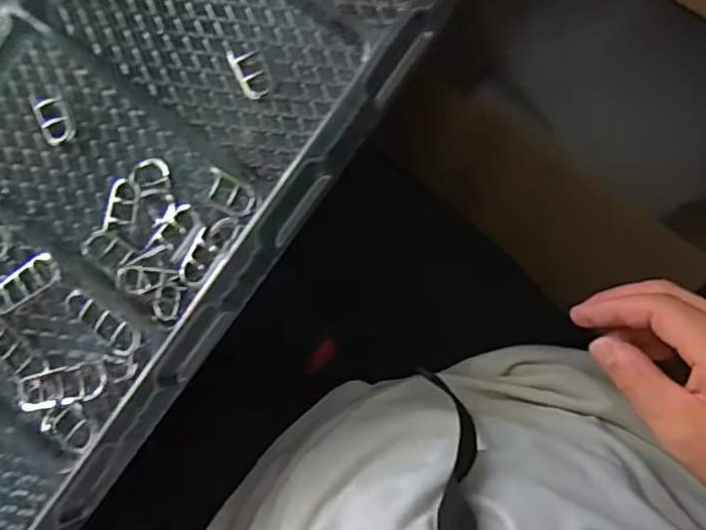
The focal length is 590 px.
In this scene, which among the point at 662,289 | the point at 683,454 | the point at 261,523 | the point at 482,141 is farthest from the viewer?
the point at 482,141

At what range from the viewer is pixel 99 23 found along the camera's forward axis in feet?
1.197

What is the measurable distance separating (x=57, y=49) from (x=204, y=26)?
9.6 centimetres

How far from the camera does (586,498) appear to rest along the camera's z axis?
1.101 feet

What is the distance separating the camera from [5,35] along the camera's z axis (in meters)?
0.373

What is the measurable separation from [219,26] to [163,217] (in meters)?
0.122

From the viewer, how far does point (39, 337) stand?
1.203 feet

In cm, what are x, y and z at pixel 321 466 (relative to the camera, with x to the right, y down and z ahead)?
(-2.1, 13.3, 39.2)

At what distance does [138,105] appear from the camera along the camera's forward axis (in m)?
0.362

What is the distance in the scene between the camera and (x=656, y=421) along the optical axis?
1.029 feet

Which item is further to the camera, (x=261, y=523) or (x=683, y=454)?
(x=261, y=523)

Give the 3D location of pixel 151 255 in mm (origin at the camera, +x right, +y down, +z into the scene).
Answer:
(-123, -6, 356)

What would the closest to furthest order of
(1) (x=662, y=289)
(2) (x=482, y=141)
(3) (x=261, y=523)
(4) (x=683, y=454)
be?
1. (4) (x=683, y=454)
2. (1) (x=662, y=289)
3. (3) (x=261, y=523)
4. (2) (x=482, y=141)

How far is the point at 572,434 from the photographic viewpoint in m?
0.389

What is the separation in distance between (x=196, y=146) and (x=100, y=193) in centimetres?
7.1

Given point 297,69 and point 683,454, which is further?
point 297,69

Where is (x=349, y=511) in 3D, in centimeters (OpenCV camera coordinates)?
(-0.2, 14.8, 35.5)

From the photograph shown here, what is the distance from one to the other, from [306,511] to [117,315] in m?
0.170

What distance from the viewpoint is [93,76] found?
14.41 inches

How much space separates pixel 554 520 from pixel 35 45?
0.418 m

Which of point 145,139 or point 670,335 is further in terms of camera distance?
point 145,139

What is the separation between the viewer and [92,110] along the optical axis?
36.6 centimetres

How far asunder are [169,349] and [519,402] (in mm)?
245
